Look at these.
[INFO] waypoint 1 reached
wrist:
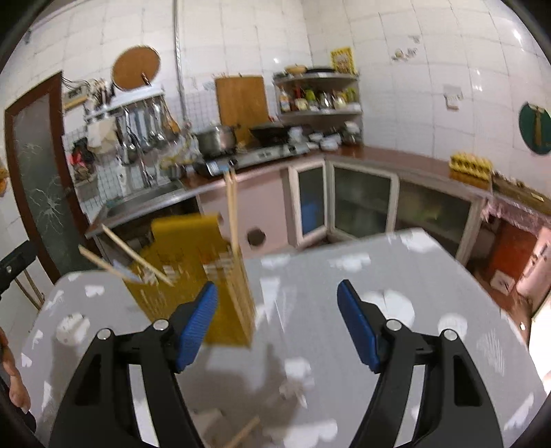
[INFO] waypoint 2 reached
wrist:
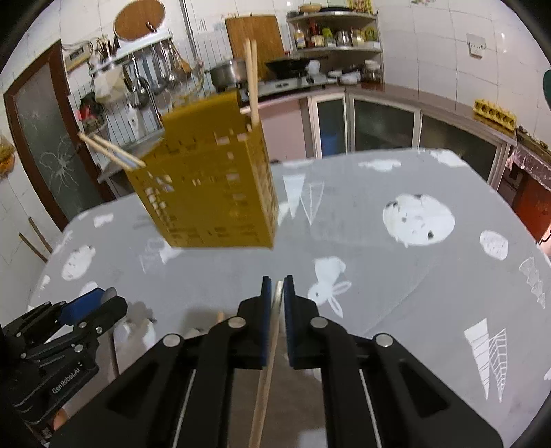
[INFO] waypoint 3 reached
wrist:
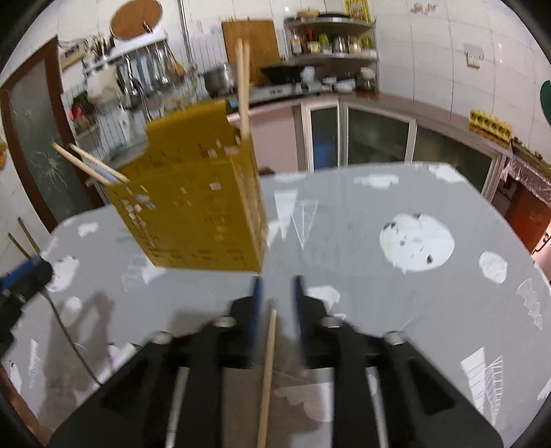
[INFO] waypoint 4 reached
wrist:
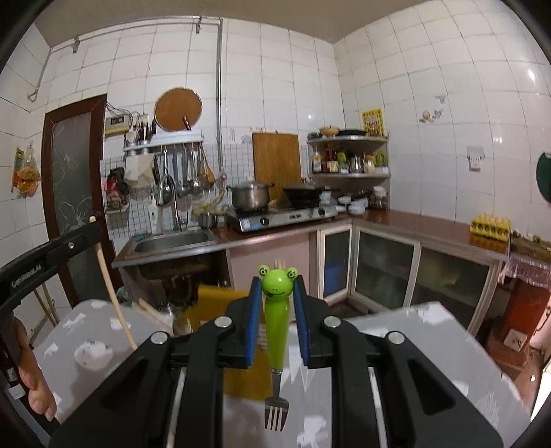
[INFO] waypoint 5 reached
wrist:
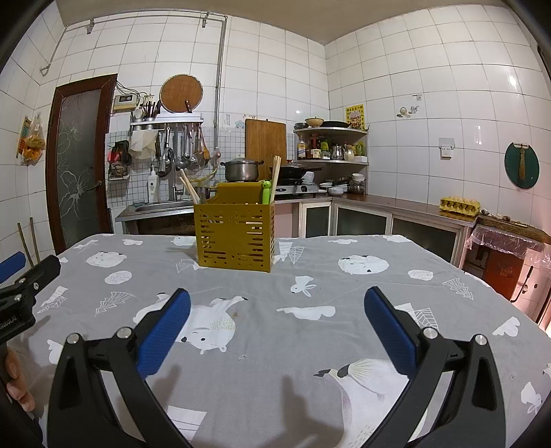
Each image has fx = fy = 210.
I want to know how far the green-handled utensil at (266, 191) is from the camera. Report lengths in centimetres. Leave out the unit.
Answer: 42.9
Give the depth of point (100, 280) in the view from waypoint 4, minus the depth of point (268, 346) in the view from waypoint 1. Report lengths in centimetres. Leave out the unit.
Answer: 97.2
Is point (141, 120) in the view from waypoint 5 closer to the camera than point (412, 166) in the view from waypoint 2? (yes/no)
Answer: no
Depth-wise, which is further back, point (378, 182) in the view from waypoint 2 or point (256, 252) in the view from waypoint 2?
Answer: point (378, 182) in the view from waypoint 2
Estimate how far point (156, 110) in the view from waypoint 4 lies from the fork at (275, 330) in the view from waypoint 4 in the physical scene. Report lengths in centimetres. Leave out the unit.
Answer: 165.4
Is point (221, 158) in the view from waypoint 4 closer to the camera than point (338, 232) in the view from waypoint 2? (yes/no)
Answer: no
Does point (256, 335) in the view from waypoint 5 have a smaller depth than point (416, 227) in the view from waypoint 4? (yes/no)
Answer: yes
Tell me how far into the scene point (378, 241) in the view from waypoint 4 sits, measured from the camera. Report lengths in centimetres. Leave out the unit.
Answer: 128.4
